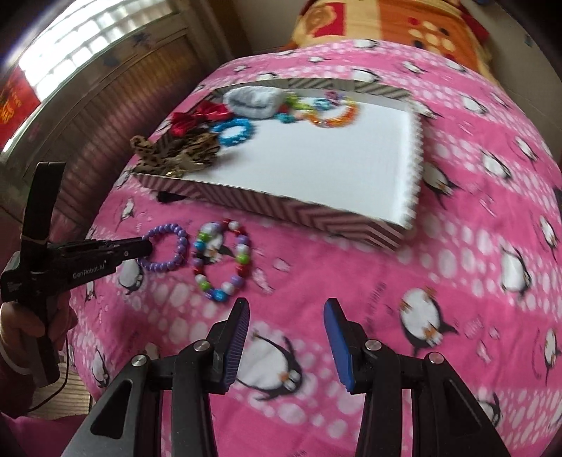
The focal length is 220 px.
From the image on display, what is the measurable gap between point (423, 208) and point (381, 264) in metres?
0.069

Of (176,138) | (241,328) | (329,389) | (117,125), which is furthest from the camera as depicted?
(117,125)

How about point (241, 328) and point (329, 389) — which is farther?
point (329, 389)

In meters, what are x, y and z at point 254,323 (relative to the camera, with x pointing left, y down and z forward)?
(0.022, 0.056, 0.157)

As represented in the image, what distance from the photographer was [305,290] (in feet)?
0.521

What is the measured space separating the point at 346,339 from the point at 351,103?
0.942 ft

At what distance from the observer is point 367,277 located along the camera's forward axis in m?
0.150

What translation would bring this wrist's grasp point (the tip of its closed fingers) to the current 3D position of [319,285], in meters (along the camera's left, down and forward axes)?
(-0.026, -0.010, 0.028)

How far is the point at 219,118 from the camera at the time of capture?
27.0cm

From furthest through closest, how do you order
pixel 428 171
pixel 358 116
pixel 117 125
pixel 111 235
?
pixel 117 125, pixel 111 235, pixel 358 116, pixel 428 171

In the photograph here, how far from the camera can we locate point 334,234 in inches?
6.70

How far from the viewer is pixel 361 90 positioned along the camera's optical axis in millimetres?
224

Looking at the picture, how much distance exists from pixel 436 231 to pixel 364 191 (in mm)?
74

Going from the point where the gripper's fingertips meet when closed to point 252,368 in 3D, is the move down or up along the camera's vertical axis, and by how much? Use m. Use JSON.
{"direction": "down", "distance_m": 0.052}

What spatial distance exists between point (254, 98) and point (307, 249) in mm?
230

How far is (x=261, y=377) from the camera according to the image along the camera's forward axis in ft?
0.453

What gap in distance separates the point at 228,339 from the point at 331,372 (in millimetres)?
88

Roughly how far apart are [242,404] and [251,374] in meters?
0.027

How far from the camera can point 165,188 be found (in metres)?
0.224

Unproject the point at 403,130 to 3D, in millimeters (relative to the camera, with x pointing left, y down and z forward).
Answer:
(-145, -143, 202)

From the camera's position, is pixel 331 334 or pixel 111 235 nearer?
pixel 331 334

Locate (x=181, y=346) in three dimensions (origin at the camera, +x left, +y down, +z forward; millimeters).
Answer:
(90, 86, 162)

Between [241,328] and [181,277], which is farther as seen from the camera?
[181,277]

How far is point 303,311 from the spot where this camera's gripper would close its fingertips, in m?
0.028

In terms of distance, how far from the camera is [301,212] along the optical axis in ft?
0.505

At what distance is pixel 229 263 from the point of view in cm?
18.3

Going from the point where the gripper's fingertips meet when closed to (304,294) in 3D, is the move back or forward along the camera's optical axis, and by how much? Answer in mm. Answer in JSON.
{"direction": "forward", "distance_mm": 28}
